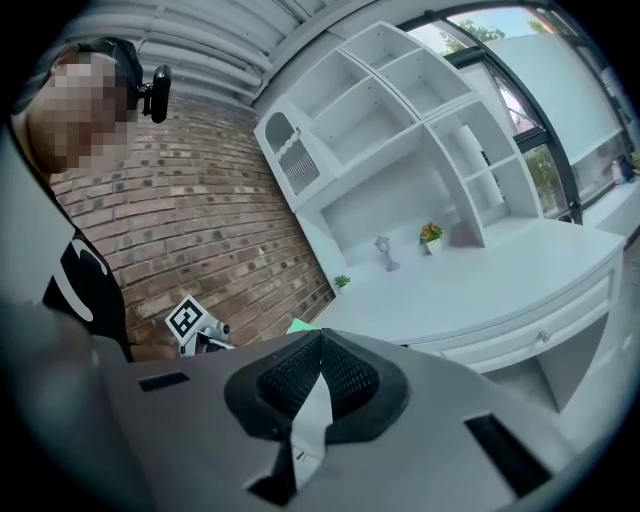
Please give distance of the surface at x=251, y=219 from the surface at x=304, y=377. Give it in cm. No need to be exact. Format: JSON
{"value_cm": 77}
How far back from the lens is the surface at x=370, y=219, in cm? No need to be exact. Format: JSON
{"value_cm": 88}
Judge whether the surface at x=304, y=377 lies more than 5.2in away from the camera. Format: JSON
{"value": false}
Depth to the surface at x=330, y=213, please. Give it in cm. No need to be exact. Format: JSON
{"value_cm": 99}
